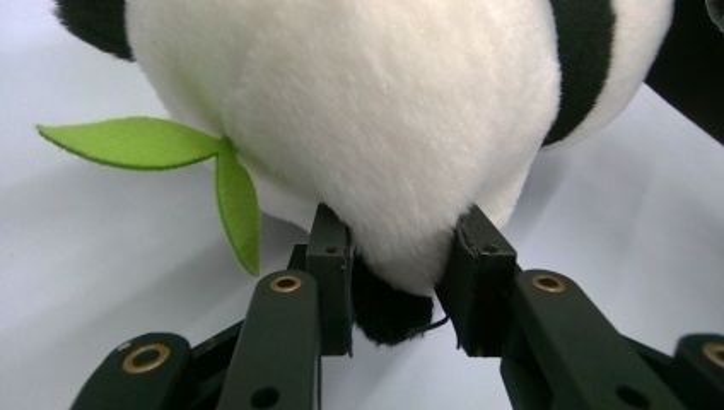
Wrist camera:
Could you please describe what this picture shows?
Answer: A black robotic gripper is closed around part of a black and white plush panda with green felt leaves, resting on a white surface.
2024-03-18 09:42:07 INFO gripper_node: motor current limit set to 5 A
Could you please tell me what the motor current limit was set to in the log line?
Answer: 5 A
Find the depth of point <111, 291>. (in meters)
Answer: 0.120
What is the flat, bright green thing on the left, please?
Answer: A pair of felt leaves
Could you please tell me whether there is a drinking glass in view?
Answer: No, there is no drinking glass in view.
